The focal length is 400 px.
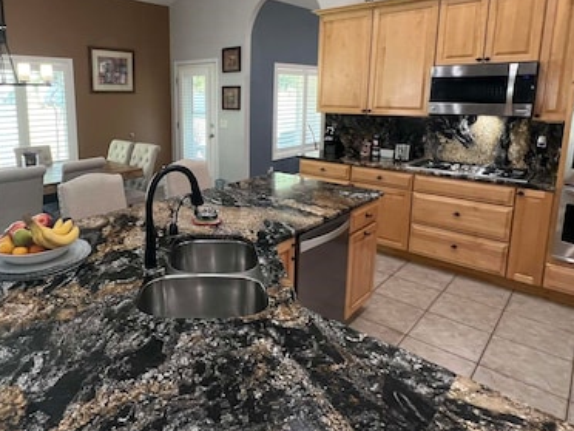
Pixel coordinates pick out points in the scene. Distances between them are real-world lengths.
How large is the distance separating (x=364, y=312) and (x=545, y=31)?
2461 millimetres

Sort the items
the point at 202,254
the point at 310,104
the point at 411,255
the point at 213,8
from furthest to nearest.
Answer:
the point at 310,104
the point at 213,8
the point at 411,255
the point at 202,254

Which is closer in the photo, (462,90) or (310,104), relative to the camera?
(462,90)

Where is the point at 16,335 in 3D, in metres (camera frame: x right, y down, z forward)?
(-0.75, 0.33, 1.05)

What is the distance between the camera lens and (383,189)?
3.91 m

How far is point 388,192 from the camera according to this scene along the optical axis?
3.90 meters

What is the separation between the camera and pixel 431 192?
3698 mm

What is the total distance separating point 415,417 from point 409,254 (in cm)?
317

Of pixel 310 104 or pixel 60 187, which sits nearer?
pixel 60 187

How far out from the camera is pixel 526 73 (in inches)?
129

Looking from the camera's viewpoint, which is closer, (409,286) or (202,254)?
(202,254)

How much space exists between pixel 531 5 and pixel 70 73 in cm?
488

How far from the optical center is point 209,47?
543 cm

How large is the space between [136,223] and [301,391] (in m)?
1.30

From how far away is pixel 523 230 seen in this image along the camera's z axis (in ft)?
11.3

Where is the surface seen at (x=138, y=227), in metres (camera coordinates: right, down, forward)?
(-0.73, 0.05, 1.88)

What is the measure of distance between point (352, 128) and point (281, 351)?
12.3 feet

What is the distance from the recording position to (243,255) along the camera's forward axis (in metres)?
1.76

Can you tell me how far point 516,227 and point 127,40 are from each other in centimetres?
513

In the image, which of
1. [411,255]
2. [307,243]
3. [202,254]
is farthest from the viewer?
[411,255]

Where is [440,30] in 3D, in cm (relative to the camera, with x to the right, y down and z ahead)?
(128, -161, 351)

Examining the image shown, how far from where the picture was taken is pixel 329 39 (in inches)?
159

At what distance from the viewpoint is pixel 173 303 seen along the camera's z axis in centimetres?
147
